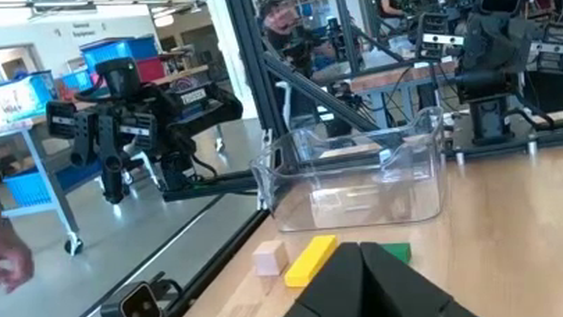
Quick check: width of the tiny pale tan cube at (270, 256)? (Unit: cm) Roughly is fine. Around 4 centimetres
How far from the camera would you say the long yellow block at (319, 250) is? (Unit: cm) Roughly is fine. Around 50 centimetres
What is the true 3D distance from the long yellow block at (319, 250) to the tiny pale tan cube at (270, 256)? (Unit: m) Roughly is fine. Around 0.05 metres
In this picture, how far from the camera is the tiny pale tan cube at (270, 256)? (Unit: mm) Around 501 millimetres
